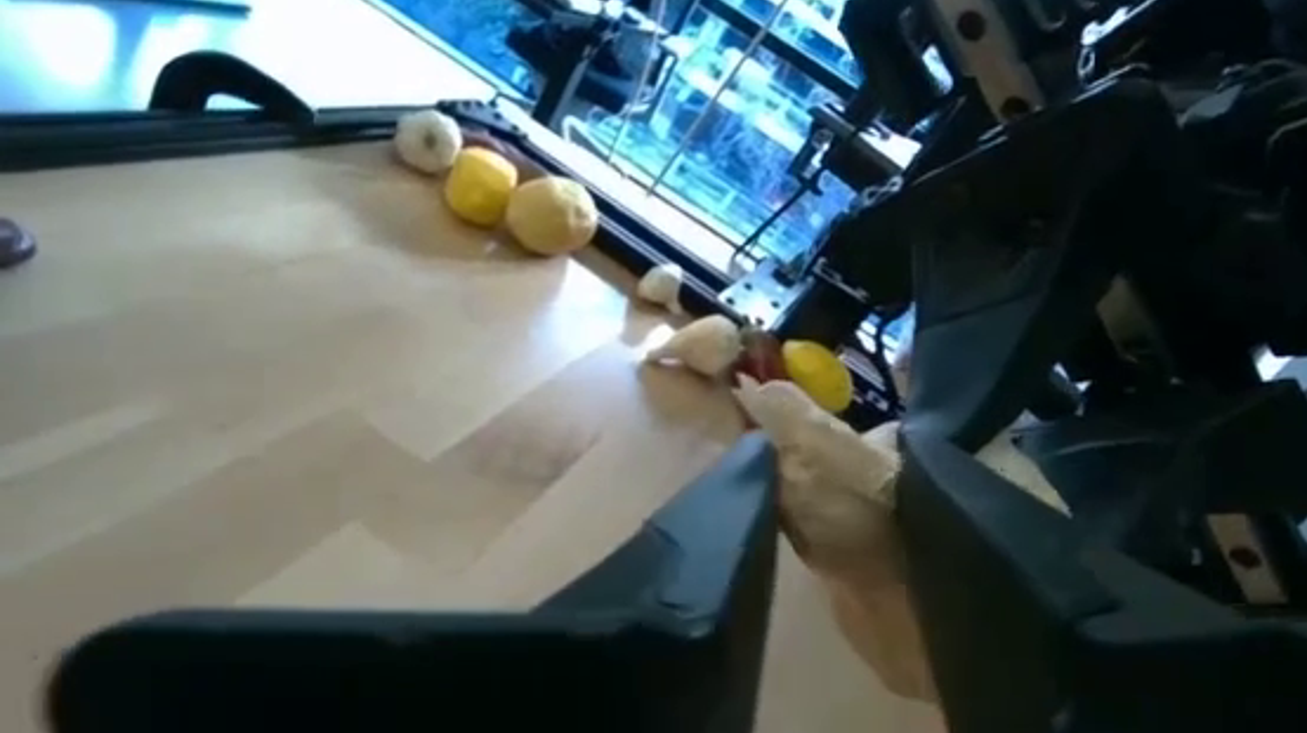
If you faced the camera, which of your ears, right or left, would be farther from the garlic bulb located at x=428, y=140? left
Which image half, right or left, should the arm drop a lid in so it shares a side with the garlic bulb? left
